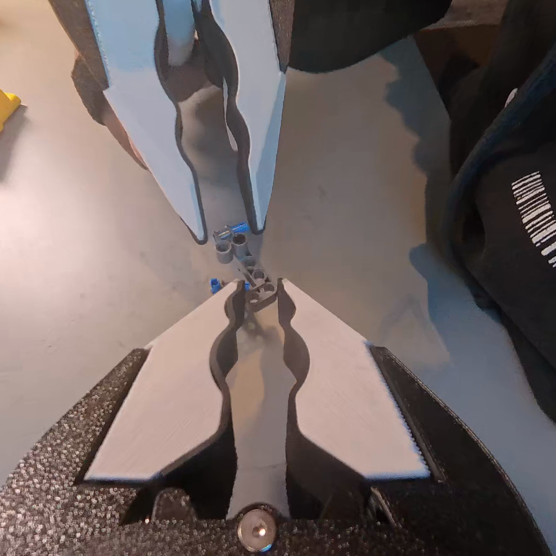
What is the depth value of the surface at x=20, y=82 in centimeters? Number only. 26.6
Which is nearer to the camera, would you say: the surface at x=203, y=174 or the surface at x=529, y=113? surface at x=529, y=113
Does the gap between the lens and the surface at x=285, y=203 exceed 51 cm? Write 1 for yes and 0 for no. 0
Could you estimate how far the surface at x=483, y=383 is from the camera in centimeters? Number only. 17.0
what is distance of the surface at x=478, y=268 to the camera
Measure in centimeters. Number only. 16.9
